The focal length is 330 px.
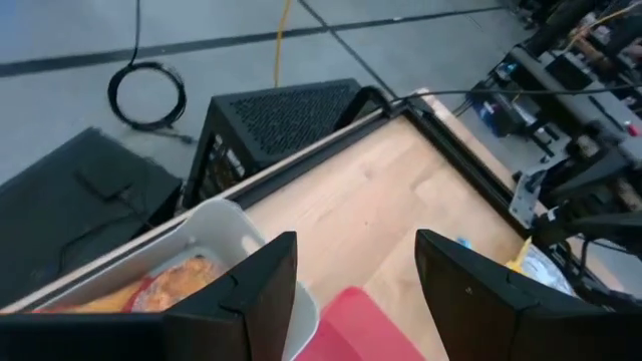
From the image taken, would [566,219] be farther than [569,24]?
No

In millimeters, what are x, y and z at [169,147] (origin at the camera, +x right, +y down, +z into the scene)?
(-652, -152, 1364)

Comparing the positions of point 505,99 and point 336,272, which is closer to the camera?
point 336,272

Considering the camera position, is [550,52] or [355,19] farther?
[355,19]

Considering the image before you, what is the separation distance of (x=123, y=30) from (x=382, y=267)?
1.81m

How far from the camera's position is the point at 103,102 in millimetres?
1333

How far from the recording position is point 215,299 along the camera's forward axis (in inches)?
2.45

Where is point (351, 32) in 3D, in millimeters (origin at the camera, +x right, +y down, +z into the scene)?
(244, -1321, 2826)

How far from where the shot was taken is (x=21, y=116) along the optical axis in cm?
114.9

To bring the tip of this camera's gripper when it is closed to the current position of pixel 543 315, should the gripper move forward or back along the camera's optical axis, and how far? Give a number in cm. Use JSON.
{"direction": "back", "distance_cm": 5.6}

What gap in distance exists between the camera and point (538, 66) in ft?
2.86

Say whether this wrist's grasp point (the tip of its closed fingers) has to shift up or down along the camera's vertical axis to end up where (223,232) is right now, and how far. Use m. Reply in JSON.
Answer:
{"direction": "down", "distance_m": 0.025}

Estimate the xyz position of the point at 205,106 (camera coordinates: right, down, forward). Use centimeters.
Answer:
(-58.3, -38.0, 159.4)

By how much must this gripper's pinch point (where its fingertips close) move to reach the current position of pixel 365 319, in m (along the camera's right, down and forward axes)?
(0.032, 0.116, 0.213)

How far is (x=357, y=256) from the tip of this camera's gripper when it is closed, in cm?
31.9

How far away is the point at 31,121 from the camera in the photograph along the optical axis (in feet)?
3.78

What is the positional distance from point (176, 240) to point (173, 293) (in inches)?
2.94

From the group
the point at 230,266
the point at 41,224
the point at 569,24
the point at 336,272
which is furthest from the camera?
the point at 569,24

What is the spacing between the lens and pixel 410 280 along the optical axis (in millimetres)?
437

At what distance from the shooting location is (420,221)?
0.52 meters

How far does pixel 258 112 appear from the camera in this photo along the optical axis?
34.73 inches

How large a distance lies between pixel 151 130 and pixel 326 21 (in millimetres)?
1912

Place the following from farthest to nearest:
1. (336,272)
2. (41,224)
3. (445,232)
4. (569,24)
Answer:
(569,24), (41,224), (445,232), (336,272)

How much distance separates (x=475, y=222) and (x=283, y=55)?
6.213 feet

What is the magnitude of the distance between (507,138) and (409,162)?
302.8cm

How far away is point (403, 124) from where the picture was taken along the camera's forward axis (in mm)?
650

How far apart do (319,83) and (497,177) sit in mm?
655
